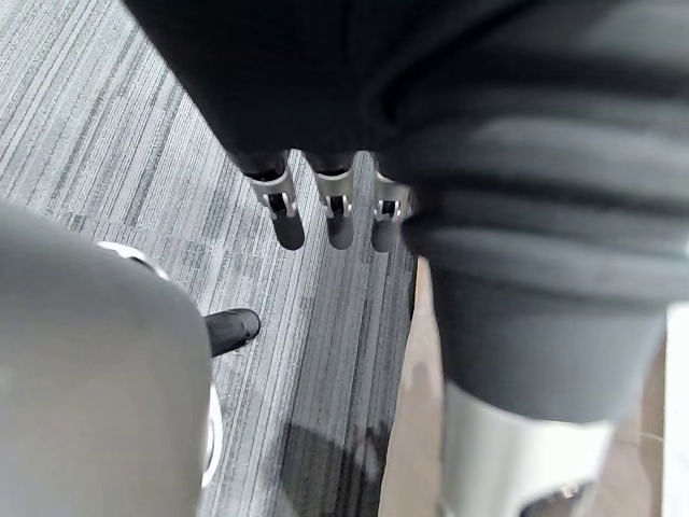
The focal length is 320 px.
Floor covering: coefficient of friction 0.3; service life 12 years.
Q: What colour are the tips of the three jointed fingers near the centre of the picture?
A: The tips of the three fingers are black.
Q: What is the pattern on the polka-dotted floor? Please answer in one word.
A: Striped
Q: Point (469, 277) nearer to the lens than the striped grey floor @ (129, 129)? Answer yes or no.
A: Yes
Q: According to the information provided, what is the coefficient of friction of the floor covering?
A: It is 0.3.
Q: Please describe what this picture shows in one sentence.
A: The picture shows a close view of black, grey and white robotic hand parts with jointed fingers above a striped carpet-like floor, beside a beige surface.
